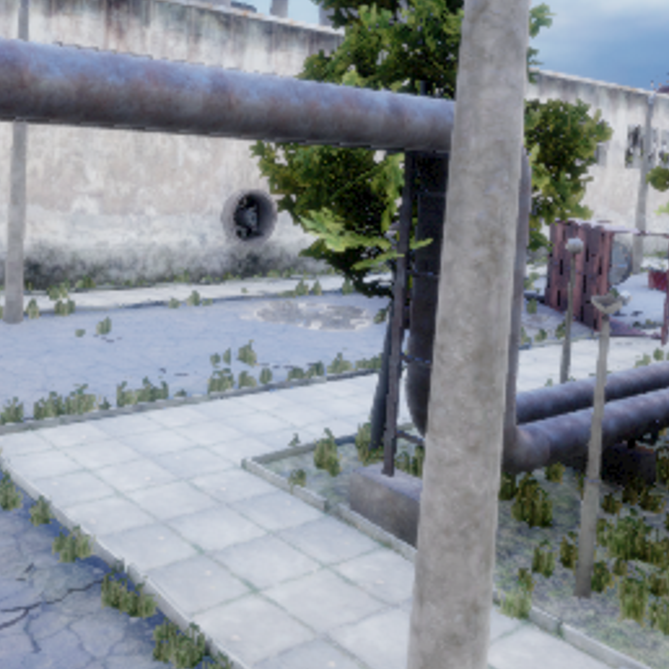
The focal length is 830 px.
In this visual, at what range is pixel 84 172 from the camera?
26.4 metres

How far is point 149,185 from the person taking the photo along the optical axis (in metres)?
28.2

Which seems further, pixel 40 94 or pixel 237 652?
pixel 237 652

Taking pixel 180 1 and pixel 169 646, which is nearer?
pixel 169 646

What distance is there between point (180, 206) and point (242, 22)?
24.0ft

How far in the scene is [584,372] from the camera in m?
20.9

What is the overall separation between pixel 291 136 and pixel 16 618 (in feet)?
17.4

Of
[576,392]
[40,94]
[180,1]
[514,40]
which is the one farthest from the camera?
[180,1]

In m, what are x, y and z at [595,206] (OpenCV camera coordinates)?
(14.70, -7.64, 48.33)

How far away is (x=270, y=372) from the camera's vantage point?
17146mm

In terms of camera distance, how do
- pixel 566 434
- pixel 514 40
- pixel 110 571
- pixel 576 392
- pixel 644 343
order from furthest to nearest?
1. pixel 644 343
2. pixel 576 392
3. pixel 566 434
4. pixel 110 571
5. pixel 514 40

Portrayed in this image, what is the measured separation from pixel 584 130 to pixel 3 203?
1882 centimetres

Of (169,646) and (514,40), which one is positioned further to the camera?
(169,646)

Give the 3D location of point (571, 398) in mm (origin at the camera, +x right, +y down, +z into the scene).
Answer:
(3666, 887, 13729)

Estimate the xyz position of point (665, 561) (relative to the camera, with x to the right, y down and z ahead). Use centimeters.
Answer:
(397, 266, 1105)

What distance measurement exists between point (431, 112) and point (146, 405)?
850cm

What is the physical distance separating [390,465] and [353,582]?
1.89 m

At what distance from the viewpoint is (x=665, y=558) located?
10503 millimetres

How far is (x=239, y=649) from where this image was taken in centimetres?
827

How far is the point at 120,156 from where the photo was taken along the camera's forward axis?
89.3 feet

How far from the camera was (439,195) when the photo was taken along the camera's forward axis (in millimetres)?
10172

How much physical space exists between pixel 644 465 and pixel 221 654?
8.09 metres

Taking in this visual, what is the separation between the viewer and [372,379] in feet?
60.7
